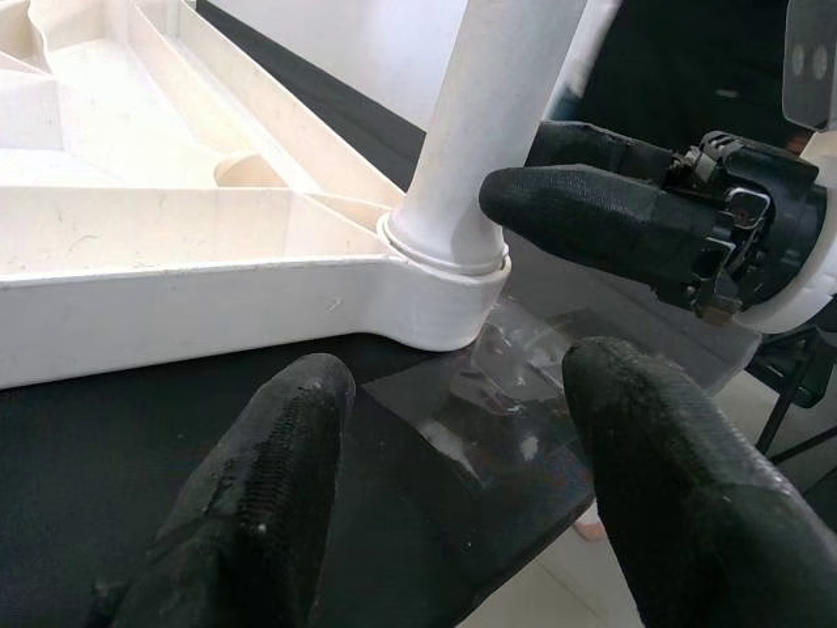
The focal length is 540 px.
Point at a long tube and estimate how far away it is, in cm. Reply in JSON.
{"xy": [513, 42], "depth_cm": 16.5}
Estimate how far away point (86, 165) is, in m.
0.25
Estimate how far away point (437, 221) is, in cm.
20.3
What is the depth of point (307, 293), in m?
0.19
